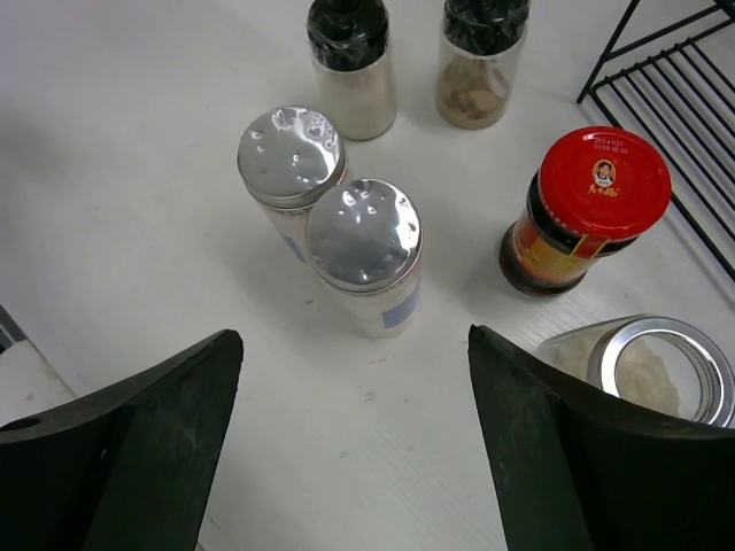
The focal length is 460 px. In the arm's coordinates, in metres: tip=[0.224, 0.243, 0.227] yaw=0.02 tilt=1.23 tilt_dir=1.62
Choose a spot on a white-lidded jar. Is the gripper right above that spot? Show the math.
White-lidded jar: pixel (363, 232)
Where the gripper would land: (387, 398)
Error right in the picture ≈ -0.003 m
Error up in the picture ≈ 0.063 m
Picture right, in the arm's axes = (cos(yaw), sin(yaw)) = (cos(0.02), sin(0.02)) = (1.000, 0.020)
Picture up, in the arm's axes = (-sin(yaw), cos(yaw)) = (-0.020, 1.000)
Move = error right × picture right + error up × picture up = -0.003 × (1.000, 0.020) + 0.063 × (-0.020, 1.000) = (-0.004, 0.063) m
New position = tip + move = (0.224, 0.243) + (-0.004, 0.063) = (0.220, 0.306) m
Distance to move = √((-0.004)² + 0.063²) = 0.063 m
Lined up (within 0.02 m)? 0.063 ≥ 0.02, so no
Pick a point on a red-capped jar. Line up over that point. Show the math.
Red-capped jar: pixel (601, 188)
Where the gripper would land: (387, 398)
Error right in the picture ≈ 0.119 m
Error up in the picture ≈ 0.089 m
Picture right, in the arm's axes = (cos(yaw), sin(yaw)) = (cos(0.02), sin(0.02)) = (1.000, 0.020)
Picture up, in the arm's axes = (-sin(yaw), cos(yaw)) = (-0.020, 1.000)
Move = error right × picture right + error up × picture up = 0.119 × (1.000, 0.020) + 0.089 × (-0.020, 1.000) = (0.117, 0.091) m
New position = tip + move = (0.224, 0.243) + (0.117, 0.091) = (0.341, 0.334) m
Distance to move = √(0.117² + 0.091²) = 0.148 m
Lined up before moving (within 0.02 m)? 0.148 ≥ 0.02, so no
